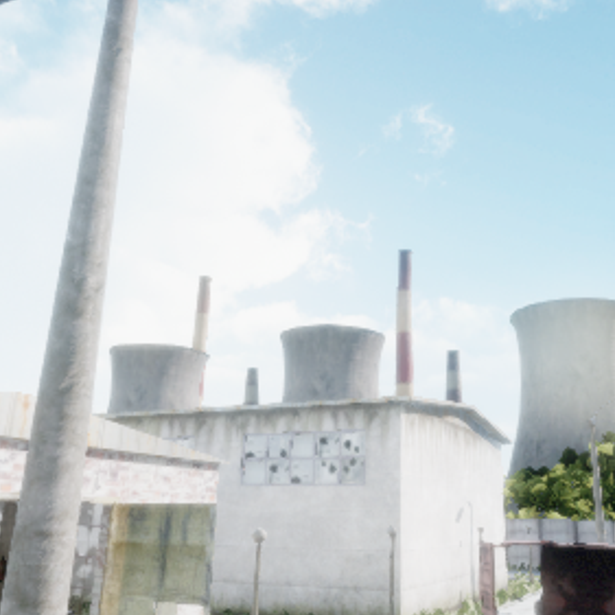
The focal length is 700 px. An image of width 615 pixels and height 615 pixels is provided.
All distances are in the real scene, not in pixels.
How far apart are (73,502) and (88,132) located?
9.80ft

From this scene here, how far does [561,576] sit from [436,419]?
11.9 meters

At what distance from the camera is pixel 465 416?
3428 centimetres

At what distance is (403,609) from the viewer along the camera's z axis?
24903 mm

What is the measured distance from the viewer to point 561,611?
18.6 metres

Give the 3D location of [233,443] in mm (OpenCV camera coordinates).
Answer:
(-2918, 5643, 29840)

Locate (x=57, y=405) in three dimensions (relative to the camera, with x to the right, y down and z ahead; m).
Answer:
(-1.79, 0.72, 5.36)

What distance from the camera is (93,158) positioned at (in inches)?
235

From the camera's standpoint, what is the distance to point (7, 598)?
16.5 ft

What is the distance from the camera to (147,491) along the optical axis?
15.9 m

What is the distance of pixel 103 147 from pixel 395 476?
21990 mm

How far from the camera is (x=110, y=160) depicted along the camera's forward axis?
19.8ft

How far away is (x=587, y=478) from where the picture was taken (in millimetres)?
55292

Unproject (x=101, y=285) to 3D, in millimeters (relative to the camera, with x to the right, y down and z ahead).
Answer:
(-1600, -179, 5776)

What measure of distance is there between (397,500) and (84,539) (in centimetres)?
1486

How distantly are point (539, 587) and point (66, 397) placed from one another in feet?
127

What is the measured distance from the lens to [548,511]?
187 ft
